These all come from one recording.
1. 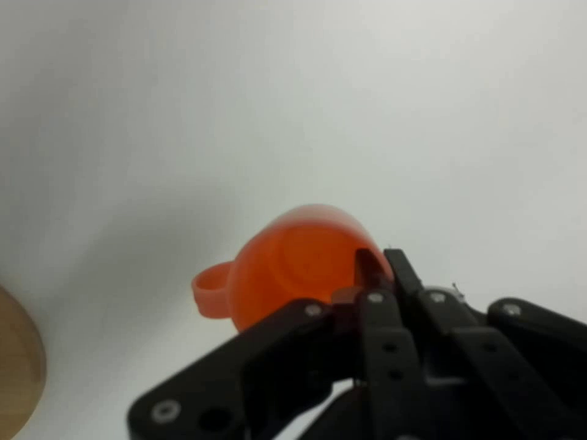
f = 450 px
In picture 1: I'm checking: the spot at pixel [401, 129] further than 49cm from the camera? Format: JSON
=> {"result": false}
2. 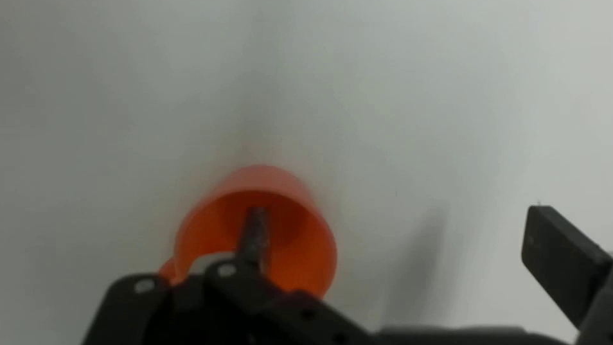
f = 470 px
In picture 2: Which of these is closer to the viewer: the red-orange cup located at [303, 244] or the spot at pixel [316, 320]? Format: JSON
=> {"result": "spot at pixel [316, 320]"}
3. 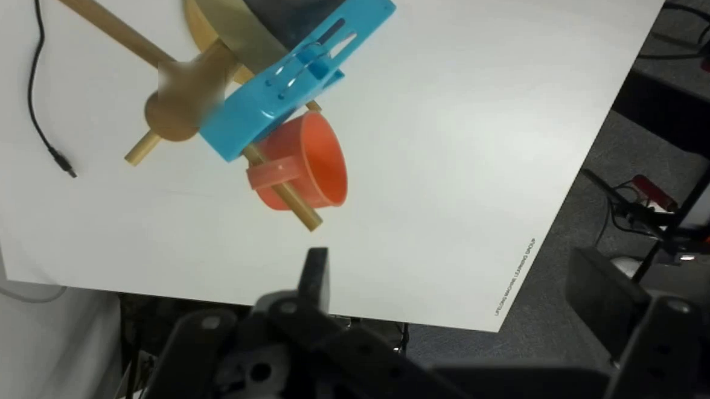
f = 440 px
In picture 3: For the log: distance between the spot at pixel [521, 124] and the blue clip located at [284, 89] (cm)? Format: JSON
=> {"result_cm": 41.0}
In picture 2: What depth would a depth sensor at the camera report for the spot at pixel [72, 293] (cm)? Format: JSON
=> {"result_cm": 21.8}
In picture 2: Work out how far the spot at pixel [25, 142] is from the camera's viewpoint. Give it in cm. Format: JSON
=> {"result_cm": 19.1}
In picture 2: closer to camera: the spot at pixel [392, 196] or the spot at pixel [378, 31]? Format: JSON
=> {"result": "spot at pixel [378, 31]"}
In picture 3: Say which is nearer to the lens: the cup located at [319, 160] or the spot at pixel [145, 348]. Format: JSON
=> {"result": "cup located at [319, 160]"}
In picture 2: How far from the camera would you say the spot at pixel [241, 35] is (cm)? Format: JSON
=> {"result_cm": 17.2}
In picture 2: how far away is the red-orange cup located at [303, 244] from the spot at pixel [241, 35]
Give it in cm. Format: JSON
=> {"result_cm": 8.7}
